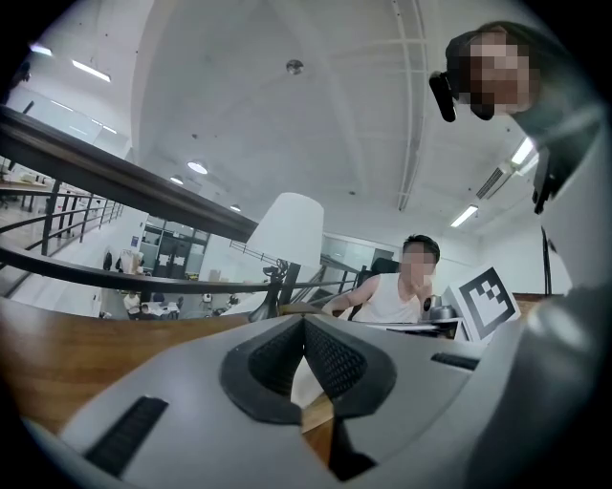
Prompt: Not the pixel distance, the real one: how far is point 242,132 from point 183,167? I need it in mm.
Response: Close to 2942mm.

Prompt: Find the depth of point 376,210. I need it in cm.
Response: 419.3cm.

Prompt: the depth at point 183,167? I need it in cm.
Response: Close to 378.1cm.

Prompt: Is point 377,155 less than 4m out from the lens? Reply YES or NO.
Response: YES

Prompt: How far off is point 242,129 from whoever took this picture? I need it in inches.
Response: Its depth is about 103.8in.

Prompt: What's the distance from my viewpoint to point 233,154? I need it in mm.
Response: It's 3544mm away.

